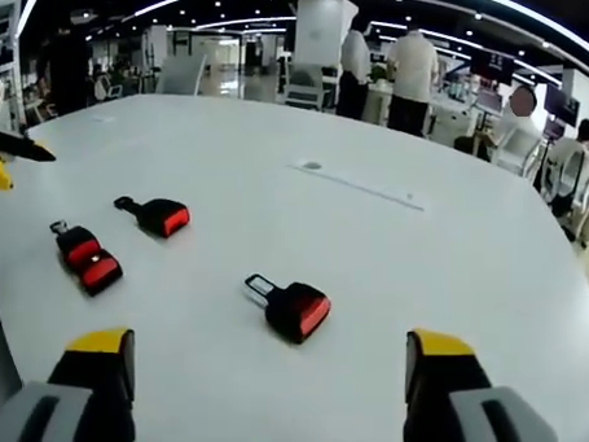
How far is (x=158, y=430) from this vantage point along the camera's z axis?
0.14 meters

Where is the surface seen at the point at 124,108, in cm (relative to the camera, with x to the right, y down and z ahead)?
(-87.8, -59.8, 114.8)

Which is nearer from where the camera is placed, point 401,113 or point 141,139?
point 141,139

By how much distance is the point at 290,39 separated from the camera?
466.2 cm

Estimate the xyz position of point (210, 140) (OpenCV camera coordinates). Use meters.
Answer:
(-0.223, -0.217, 0.689)

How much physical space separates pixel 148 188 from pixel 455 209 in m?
0.60

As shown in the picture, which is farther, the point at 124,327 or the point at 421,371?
the point at 124,327

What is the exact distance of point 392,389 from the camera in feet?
0.65

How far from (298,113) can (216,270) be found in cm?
91.0

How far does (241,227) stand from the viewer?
0.38m

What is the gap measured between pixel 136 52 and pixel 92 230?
682.8 cm

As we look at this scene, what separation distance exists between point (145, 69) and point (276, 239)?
6439mm

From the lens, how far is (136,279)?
26.9cm

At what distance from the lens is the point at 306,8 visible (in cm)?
392.0

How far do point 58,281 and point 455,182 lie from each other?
0.82 meters

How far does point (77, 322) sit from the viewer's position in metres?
0.20

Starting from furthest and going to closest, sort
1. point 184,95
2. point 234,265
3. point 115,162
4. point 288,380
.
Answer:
point 184,95
point 115,162
point 234,265
point 288,380

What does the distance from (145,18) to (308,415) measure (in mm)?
7364

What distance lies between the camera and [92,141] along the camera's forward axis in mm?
679

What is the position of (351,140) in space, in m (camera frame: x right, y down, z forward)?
(0.175, -0.239, 0.788)

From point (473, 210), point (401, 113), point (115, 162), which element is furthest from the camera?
point (401, 113)

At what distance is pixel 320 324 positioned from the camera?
0.25 metres

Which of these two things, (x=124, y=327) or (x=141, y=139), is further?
(x=141, y=139)
